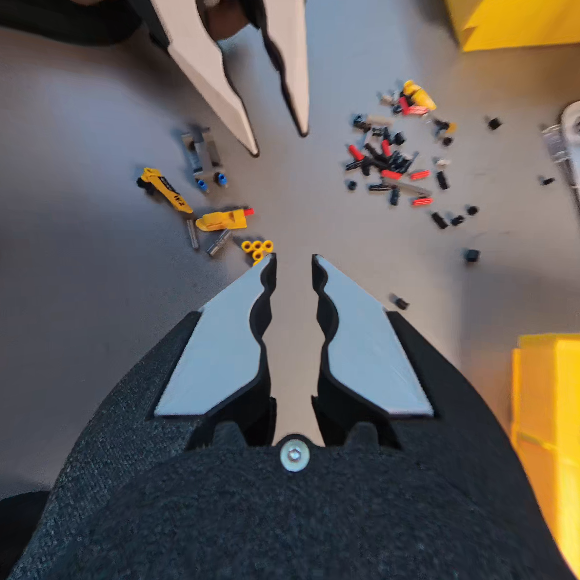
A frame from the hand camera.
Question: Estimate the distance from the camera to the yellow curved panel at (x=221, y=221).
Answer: 207 mm

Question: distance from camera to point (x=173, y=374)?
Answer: 73 mm

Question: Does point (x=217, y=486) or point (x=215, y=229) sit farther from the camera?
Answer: Point (x=215, y=229)

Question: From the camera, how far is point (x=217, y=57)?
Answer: 136 mm

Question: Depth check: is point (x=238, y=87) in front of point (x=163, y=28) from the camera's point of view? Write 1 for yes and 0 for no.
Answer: 0

